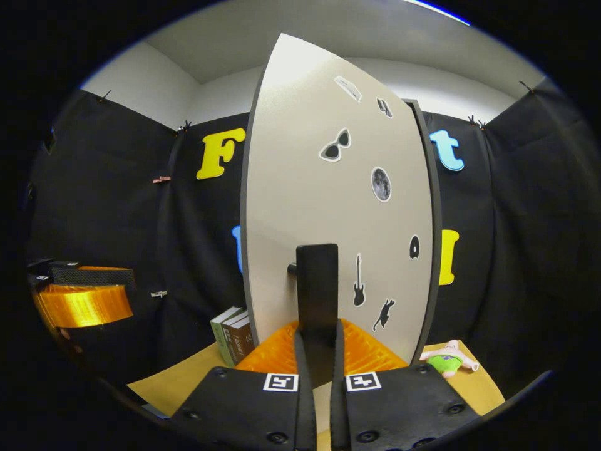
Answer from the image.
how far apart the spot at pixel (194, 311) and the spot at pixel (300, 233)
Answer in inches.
~42.3 in
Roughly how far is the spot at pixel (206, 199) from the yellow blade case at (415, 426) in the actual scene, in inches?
I can't find the yellow blade case in this picture.
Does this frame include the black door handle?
yep
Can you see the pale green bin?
nope
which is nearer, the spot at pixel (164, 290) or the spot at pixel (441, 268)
The spot at pixel (441, 268) is nearer.
